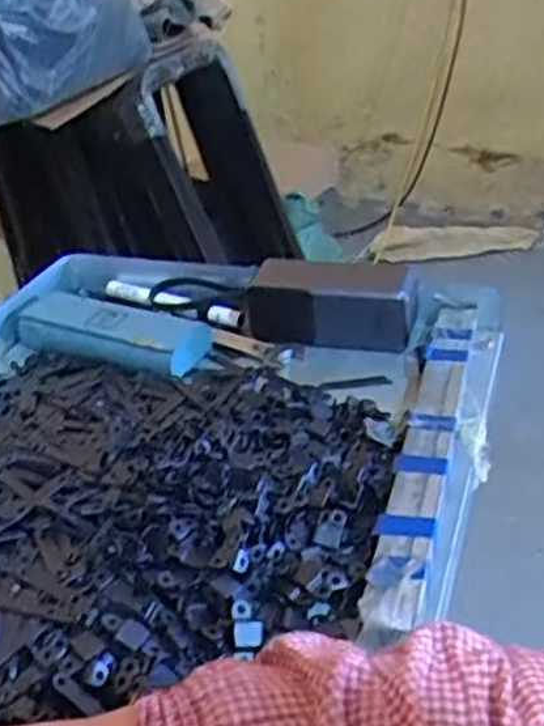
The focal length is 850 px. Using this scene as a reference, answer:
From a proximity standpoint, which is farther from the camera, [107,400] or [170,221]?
[170,221]

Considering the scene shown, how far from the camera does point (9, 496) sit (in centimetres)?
50.8

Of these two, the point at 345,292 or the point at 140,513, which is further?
the point at 345,292

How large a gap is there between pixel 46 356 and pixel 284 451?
0.258m

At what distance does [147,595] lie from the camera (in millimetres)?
442

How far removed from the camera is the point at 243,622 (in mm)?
428

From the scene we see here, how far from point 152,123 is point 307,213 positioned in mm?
498

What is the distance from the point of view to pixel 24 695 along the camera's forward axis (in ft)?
1.278

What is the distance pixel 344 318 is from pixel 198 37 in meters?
1.096

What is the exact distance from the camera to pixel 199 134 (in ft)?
6.015

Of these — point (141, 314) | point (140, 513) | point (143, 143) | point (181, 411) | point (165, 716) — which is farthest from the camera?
point (143, 143)

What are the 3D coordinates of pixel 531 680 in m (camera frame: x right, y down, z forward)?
(0.103, 0.126, 0.334)

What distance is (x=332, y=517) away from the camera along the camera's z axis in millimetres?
487

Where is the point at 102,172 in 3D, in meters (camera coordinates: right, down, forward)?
(-0.327, -0.368, 1.659)

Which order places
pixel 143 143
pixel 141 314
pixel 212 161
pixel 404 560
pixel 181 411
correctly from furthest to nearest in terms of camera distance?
pixel 212 161
pixel 143 143
pixel 141 314
pixel 181 411
pixel 404 560

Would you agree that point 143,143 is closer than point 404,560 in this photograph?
No

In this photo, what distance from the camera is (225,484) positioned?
0.507 meters

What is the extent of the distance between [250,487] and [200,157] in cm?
146.7

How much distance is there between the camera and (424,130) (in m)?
2.395

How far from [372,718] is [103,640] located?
16.1 centimetres

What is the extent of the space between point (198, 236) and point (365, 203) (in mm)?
1090

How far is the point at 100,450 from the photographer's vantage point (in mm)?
553

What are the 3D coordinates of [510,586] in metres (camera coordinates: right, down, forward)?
(0.454, 0.426, 1.609)
